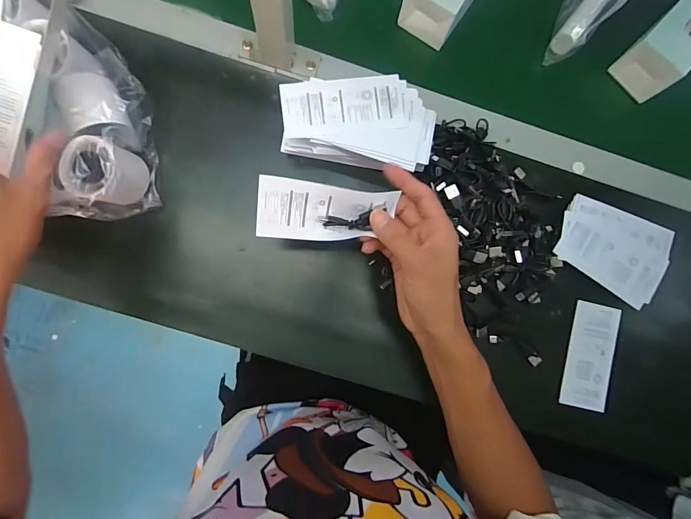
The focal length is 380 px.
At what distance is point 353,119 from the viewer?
0.373m

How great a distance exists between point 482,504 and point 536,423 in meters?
0.227

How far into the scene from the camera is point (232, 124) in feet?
1.420

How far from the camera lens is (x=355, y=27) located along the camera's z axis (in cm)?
45.3

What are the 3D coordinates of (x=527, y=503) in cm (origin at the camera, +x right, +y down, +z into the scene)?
(16.3, 21.8, 33.5)

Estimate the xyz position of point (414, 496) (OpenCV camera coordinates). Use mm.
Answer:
(54, 186, 295)

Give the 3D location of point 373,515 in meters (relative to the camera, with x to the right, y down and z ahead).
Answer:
(0.020, 0.182, 0.268)

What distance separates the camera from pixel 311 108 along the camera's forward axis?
369 millimetres

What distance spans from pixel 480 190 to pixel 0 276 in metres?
0.410

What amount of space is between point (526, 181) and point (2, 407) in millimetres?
531

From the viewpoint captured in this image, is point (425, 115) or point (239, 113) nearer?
point (425, 115)

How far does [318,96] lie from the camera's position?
1.218 ft

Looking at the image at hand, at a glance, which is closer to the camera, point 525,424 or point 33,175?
point 33,175

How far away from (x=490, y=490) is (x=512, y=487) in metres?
0.022

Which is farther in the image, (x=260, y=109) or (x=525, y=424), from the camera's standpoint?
(x=525, y=424)

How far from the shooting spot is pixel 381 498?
285mm

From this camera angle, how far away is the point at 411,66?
485 millimetres

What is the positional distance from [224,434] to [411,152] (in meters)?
0.391

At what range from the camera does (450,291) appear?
0.987 feet

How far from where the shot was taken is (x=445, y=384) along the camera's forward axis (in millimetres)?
335

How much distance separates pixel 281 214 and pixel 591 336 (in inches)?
14.74

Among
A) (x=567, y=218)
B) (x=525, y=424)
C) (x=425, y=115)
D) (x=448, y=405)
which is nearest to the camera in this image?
(x=448, y=405)

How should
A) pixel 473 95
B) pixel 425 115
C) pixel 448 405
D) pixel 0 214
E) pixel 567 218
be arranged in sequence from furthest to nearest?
1. pixel 473 95
2. pixel 567 218
3. pixel 425 115
4. pixel 448 405
5. pixel 0 214
